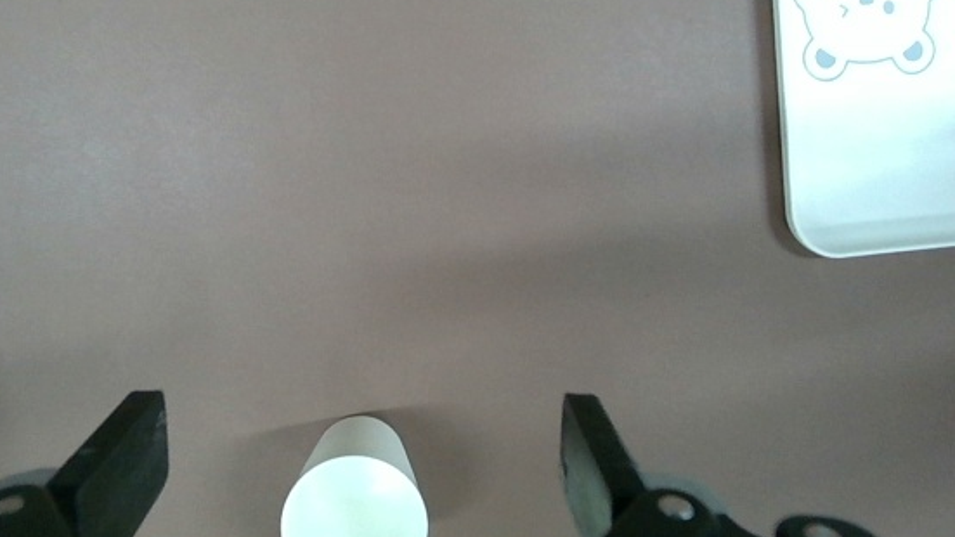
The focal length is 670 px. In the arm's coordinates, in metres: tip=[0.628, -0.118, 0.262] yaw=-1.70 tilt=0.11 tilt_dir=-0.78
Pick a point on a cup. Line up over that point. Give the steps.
Cup: at (356, 513)
Spot straight below the gripper: (363, 273)
Error right in the picture ≈ -0.006 m
Error up in the picture ≈ -0.113 m
Picture right, in the arm's axes = (cos(yaw), sin(yaw)) = (cos(-1.70), sin(-1.70)) = (-0.129, -0.992)
Picture up, in the arm's axes = (-sin(yaw), cos(yaw)) = (0.992, -0.129)
Move = error right * picture right + error up * picture up = -0.006 * (-0.129, -0.992) + (-0.113) * (0.992, -0.129) = (-0.111, 0.021) m
Target = tip + move = (0.628, -0.118) + (-0.111, 0.021) = (0.517, -0.097) m
Distance to move = sqrt((-0.111)^2 + 0.021^2) = 0.113 m
Lined up before the move (within 0.02 m)? 0.113 >= 0.02, so no
